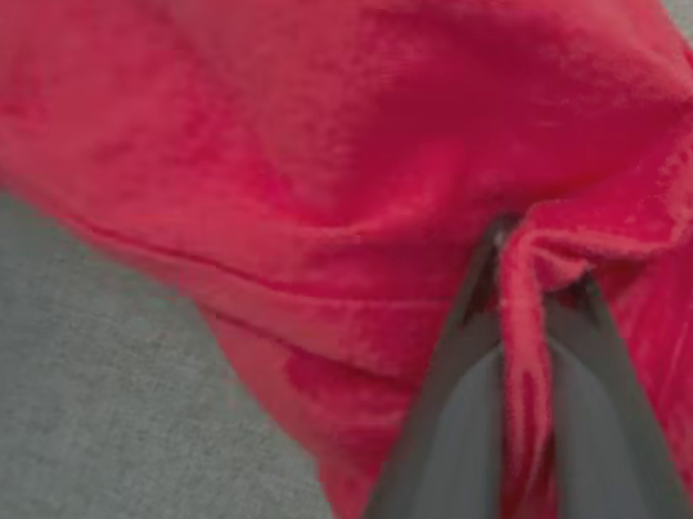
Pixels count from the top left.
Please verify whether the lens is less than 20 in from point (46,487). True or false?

true

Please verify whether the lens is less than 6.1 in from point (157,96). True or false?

true

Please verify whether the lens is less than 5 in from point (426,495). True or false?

true

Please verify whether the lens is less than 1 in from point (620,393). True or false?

false

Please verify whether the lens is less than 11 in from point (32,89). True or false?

true

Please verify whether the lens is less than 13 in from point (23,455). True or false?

true

